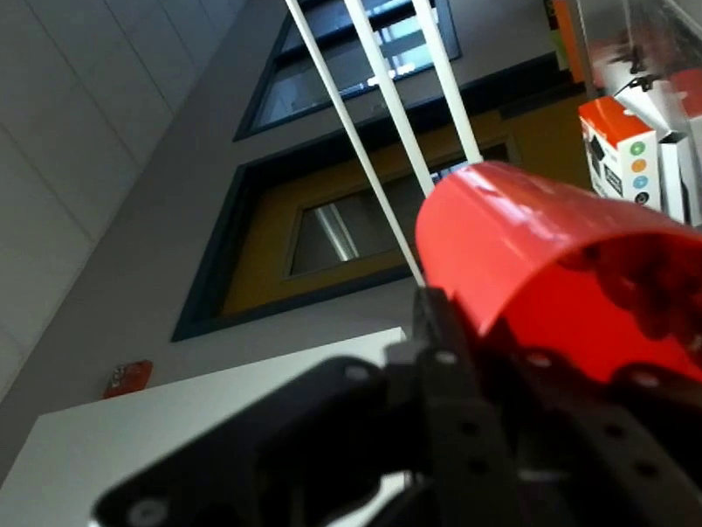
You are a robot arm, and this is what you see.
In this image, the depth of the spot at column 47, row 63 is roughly eleven feet.
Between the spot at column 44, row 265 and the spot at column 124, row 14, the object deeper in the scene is the spot at column 124, row 14.
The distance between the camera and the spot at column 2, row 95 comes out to ten feet.
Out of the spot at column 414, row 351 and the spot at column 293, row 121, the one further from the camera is the spot at column 293, row 121.
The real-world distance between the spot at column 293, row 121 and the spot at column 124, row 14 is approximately four feet.
